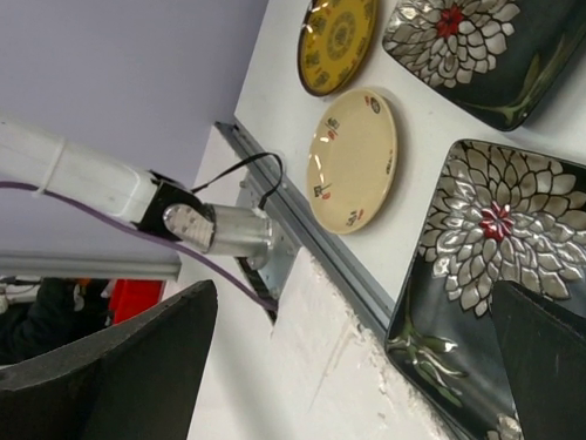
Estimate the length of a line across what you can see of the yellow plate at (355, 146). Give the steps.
Real size ≈ 14.7 cm
Opposite edges: (343, 233), (361, 90)
Apparent size = √((361 − 343)² + (233 − 90)²) = 144 px
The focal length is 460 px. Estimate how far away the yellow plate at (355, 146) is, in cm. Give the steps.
Distance = focal length × real size ÷ apparent size = 460 × 14.7 ÷ 144 = 47.0 cm
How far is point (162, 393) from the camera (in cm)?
10.7
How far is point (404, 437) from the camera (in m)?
0.383
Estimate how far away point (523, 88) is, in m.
0.316
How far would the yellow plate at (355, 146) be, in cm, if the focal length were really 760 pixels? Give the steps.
Distance = focal length × real size ÷ apparent size = 760 × 14.7 ÷ 144 = 77.6 cm
